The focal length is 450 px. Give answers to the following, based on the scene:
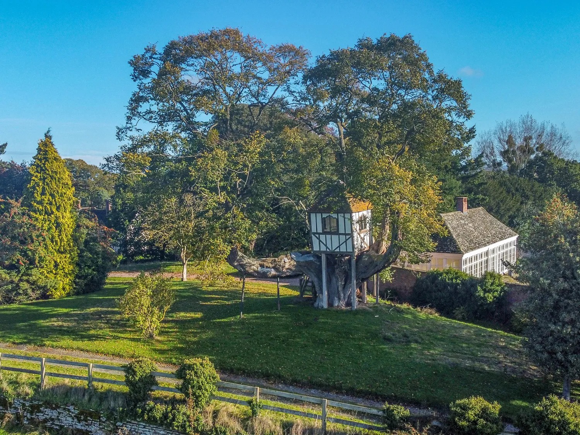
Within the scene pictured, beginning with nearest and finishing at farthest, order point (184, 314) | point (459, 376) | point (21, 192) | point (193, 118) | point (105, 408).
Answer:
1. point (105, 408)
2. point (459, 376)
3. point (184, 314)
4. point (193, 118)
5. point (21, 192)

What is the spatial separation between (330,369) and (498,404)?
5.89m

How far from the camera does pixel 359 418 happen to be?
42.3 feet

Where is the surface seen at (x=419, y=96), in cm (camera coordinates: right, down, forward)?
(673, -628, 2314)

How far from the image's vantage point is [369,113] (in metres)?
25.1

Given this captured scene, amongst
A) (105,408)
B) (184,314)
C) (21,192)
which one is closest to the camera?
(105,408)

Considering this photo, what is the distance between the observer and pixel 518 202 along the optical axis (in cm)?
4641

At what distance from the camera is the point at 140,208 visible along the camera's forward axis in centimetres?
3172

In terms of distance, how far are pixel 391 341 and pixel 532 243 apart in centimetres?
672

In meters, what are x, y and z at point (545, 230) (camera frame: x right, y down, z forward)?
(8.61, 0.43, 15.01)

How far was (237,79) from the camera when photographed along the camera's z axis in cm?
2811

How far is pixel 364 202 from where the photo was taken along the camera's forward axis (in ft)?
72.4

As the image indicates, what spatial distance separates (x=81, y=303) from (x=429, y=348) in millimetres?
19249

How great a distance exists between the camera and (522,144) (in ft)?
189

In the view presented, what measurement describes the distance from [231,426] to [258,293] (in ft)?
48.0

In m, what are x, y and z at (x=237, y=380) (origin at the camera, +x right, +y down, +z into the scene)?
(-1.87, 5.86, 16.02)

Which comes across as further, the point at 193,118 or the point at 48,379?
the point at 193,118

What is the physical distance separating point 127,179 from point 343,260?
37.7ft

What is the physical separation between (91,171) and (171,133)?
5041cm

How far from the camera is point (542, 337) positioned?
14.5 meters

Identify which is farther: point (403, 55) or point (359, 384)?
point (403, 55)

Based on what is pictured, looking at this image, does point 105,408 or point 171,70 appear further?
point 171,70

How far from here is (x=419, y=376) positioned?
1575 centimetres
